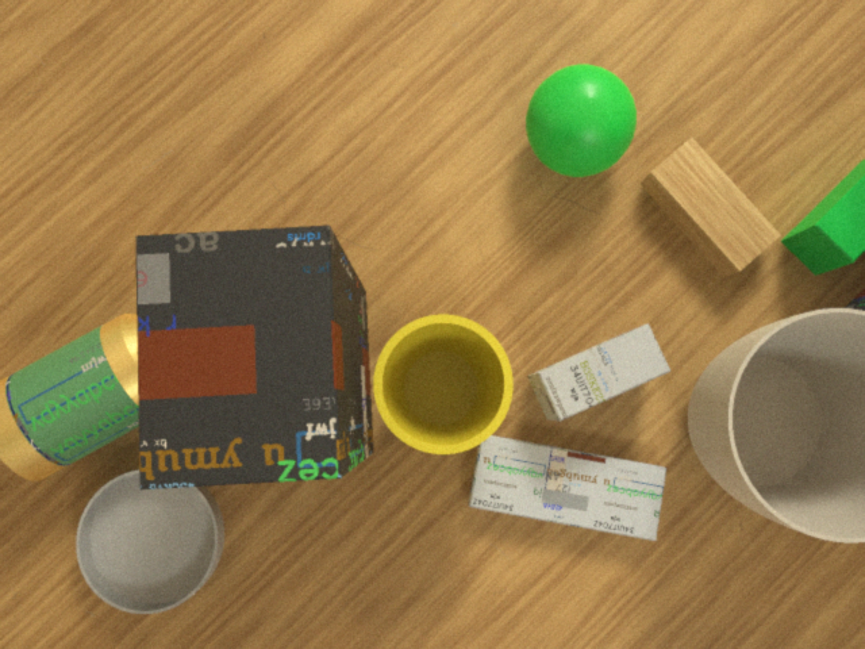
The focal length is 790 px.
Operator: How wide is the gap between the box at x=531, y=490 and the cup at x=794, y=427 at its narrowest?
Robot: 1.7 cm
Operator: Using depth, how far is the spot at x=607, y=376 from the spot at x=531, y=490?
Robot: 7.3 cm
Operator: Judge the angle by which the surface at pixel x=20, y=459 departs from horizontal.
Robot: 39°
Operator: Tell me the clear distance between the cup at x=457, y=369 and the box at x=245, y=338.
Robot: 0.7 cm
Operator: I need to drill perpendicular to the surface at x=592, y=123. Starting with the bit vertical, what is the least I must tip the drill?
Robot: 23°
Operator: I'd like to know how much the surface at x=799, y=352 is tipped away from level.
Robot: 76°
